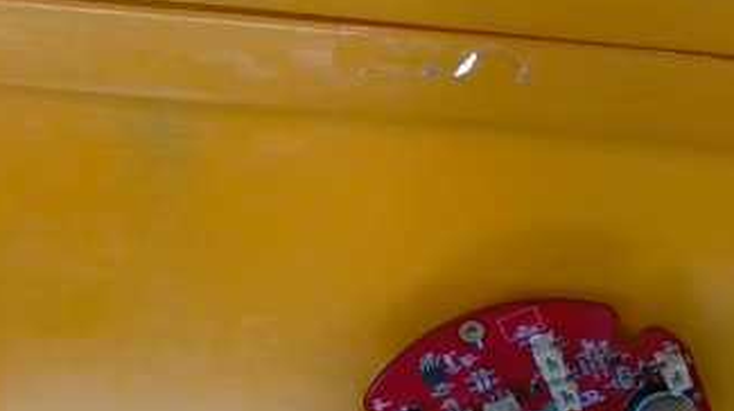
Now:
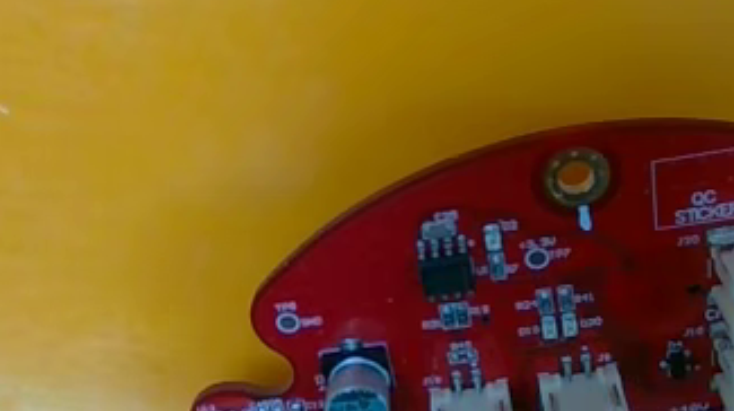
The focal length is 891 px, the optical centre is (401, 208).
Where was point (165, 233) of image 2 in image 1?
[320, 340]
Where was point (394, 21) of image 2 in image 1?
[416, 256]
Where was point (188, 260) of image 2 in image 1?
[329, 351]
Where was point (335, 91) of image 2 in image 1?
[392, 283]
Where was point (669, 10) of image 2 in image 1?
[529, 250]
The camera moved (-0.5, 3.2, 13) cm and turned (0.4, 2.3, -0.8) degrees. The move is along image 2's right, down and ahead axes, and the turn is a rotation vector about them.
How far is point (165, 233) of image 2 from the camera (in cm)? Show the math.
In image 1: (320, 340)
Lens distortion: small
Without the rotation = (320, 340) rotated by (-0.4, -2.3, 0.8) degrees = (282, 346)
Shift in x = 282 - 165 = 117 px
Pixels from centre = 282 - 401 = -119 px
Depth = (focal length * move right - pixels from centre * move ahead) / shift = (891 * (-0.5) - (-119) * 13) / 117 = (-445.5 - (-1547)) / 117 = 1101.5 / 117 = 9.4 cm
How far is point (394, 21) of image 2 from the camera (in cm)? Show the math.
In image 1: (416, 256)
Lens distortion: small
Without the rotation = (416, 256) rotated by (-0.4, -2.3, 0.8) degrees = (380, 262)
Shift in y = 262 - 21 = 241 px
Pixels from centre = 262 - 208 = 54 px
Depth = (focal length * move down - pixels from centre * move ahead) / shift = (891 * 3.2 - 54 * 13) / 241 = (2851.2 - 702) / 241 = 2149.2 / 241 = 8.9 cm
